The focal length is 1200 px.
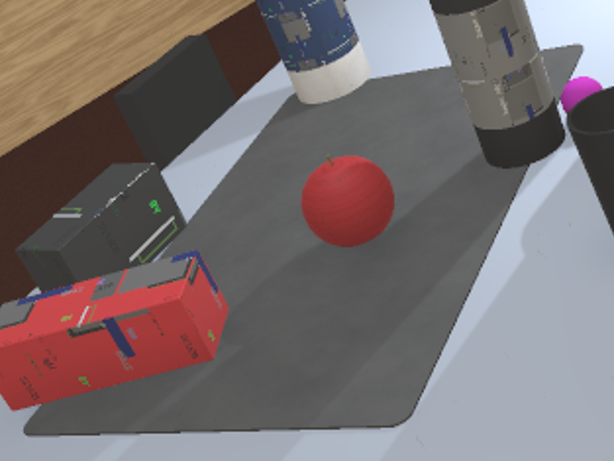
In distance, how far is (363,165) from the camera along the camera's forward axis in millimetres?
1012

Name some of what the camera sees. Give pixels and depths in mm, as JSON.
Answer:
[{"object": "bottle", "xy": [479, 10], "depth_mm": 977}]

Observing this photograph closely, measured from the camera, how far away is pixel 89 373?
3.276 feet

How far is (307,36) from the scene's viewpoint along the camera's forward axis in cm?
130.1

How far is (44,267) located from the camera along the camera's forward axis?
111.4 centimetres
